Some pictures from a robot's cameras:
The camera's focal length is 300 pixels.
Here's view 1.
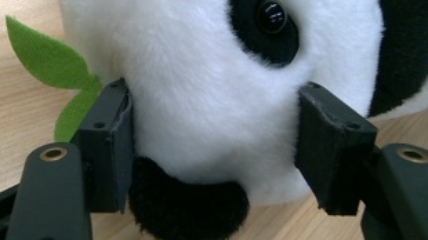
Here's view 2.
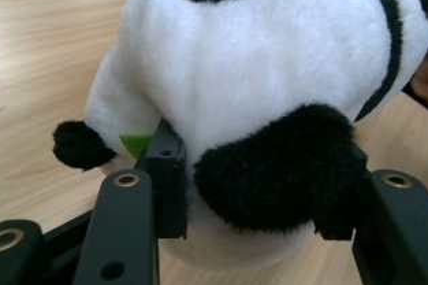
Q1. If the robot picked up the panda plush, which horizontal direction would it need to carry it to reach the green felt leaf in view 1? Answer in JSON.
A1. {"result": "left"}

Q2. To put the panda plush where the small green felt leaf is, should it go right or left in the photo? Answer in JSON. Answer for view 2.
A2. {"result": "left"}

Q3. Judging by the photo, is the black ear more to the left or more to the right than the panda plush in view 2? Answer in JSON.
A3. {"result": "left"}

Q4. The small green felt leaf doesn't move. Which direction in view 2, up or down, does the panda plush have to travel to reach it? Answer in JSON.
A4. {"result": "down"}

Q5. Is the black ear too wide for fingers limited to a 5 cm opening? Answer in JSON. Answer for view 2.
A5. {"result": false}

